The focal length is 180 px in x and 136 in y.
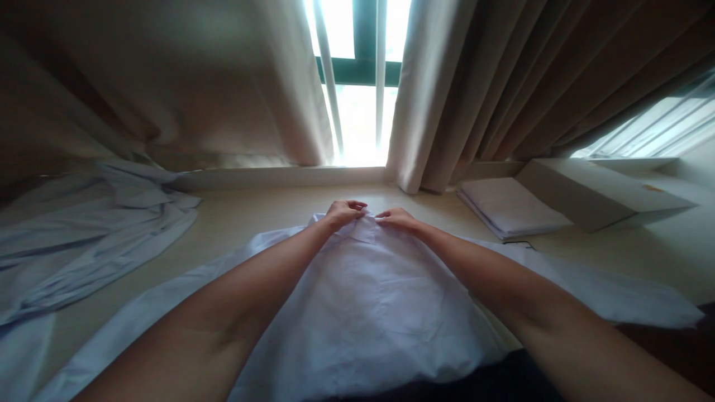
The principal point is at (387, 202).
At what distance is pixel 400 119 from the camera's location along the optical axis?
1.517 feet

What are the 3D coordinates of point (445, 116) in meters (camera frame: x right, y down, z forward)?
(0.133, -0.260, 0.405)

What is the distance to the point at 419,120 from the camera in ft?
1.394

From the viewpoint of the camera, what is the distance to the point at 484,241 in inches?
18.13

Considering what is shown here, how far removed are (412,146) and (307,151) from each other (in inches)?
12.55

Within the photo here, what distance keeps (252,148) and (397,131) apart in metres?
0.459

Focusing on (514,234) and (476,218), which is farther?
(476,218)

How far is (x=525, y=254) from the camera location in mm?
427

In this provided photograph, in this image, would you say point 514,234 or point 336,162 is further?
point 336,162

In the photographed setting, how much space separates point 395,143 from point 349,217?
0.324 meters

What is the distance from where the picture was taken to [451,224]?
21.50 inches

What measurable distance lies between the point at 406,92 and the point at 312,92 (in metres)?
0.235

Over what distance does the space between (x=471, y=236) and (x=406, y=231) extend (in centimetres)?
23.4

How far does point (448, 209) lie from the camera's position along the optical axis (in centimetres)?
59.3

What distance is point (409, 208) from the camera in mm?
650

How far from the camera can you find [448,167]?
53.5 centimetres

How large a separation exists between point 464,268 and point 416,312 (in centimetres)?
16.4

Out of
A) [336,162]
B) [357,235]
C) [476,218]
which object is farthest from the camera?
[336,162]

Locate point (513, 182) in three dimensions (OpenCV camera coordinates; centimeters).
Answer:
(41.6, -8.6, 58.0)

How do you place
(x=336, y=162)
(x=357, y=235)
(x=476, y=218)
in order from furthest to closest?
(x=336, y=162), (x=476, y=218), (x=357, y=235)

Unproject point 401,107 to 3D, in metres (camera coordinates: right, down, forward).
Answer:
(0.036, -0.317, 0.444)

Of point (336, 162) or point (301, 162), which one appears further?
point (336, 162)

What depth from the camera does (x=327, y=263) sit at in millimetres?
386
